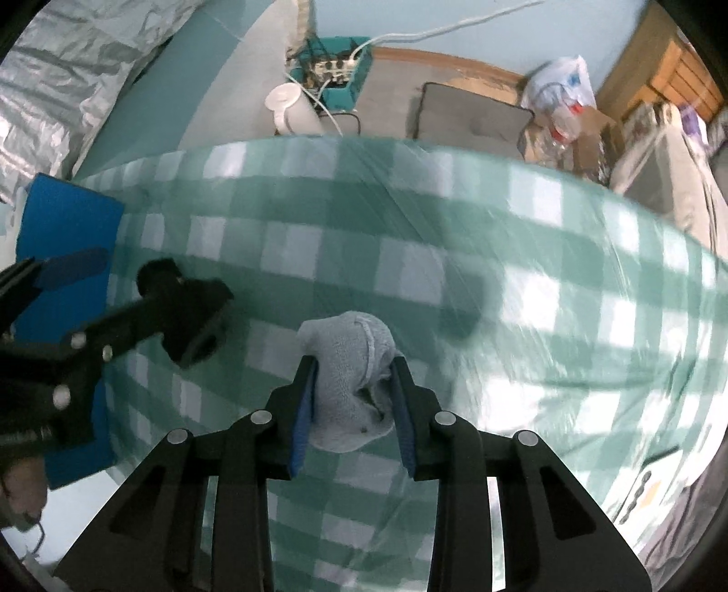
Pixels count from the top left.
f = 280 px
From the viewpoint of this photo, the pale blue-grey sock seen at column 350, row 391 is 3.9 inches away.
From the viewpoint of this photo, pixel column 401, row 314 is 5.6 inches away.
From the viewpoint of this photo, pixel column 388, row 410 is 4.2 inches away.
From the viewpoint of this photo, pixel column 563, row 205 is 4.9 inches away.
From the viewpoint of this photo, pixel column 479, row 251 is 5.3 inches away.
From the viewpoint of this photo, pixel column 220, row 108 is 24.7 inches away.
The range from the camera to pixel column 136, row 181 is 7.8 inches.
